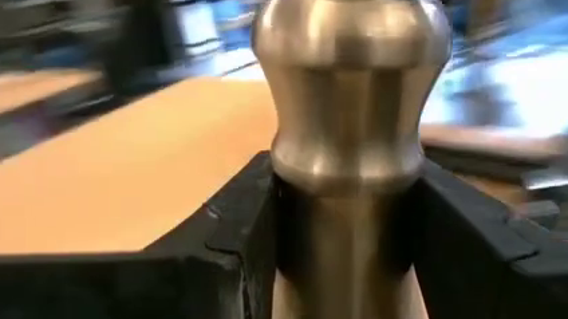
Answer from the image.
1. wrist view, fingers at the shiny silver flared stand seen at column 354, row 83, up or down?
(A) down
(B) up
B
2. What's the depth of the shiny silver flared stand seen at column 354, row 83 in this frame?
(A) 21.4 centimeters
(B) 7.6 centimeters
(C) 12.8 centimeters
B
